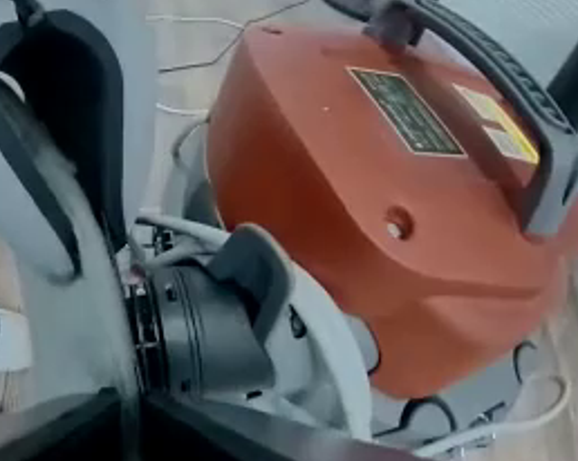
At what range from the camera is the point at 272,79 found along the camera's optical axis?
150mm

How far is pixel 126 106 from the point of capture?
0.344 ft

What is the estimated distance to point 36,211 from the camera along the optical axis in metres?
0.08

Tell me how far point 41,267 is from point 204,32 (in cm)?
113.1

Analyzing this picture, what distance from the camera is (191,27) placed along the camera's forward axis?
1.00m

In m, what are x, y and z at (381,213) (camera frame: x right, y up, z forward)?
(0.033, 0.006, 0.130)

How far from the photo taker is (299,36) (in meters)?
0.18

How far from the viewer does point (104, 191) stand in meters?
0.11

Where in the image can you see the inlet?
(207, 312)

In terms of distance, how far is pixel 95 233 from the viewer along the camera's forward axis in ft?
0.35

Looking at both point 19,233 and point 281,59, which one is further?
point 281,59

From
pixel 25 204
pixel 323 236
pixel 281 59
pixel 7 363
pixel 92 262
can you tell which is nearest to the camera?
pixel 25 204

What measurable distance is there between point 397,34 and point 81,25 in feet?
0.59

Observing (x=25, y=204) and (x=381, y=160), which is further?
(x=381, y=160)

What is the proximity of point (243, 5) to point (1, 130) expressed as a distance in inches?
55.26

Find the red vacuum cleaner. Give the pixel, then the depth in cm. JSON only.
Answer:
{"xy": [422, 189], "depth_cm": 14.3}

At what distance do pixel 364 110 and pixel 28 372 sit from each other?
55.0 centimetres

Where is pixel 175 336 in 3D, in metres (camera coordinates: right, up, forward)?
(-0.041, -0.041, 0.121)

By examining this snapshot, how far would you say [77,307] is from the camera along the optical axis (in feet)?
0.36
